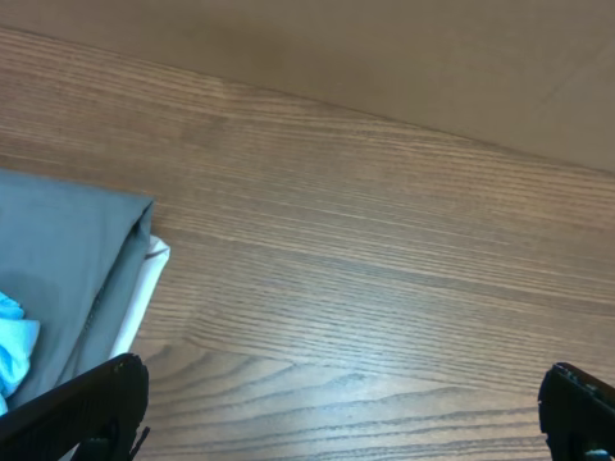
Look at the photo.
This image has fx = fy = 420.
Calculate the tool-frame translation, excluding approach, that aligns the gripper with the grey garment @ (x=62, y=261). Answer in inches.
Move the gripper 6.5 inches left and 1.9 inches down.
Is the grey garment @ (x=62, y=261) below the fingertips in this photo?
No.
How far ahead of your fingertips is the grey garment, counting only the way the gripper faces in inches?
5.3 inches ahead.
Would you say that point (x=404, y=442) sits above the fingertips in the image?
No.
